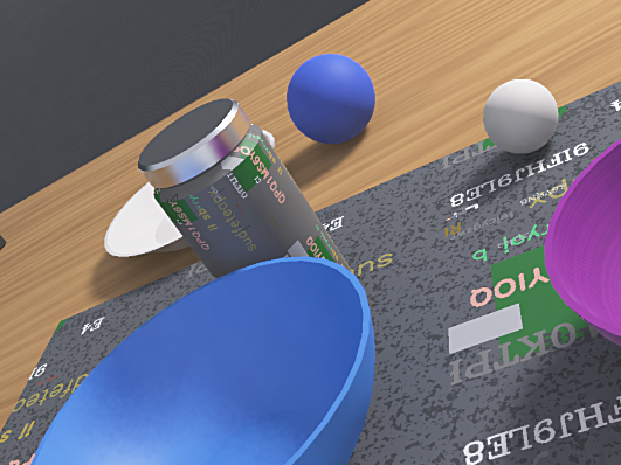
Between point (344,413) and the jar seen at (230,192), the distance is 151 mm.
Point (271,158) is at a depth of 457 mm.
In camera coordinates, point (98,219) has a depth of 828 mm.
Measured from the camera, the bowl seen at (215,409) is 450 mm away.
Of the ball seen at (330,98) and the jar seen at (230,192), the one with the larger depth is the ball.
Seen from the camera, point (498,131) lies at a depth of 496 mm.
The distance between the lens and point (344,413) is 327 mm.
Point (419,134) lies at roughly 615 mm from the camera.
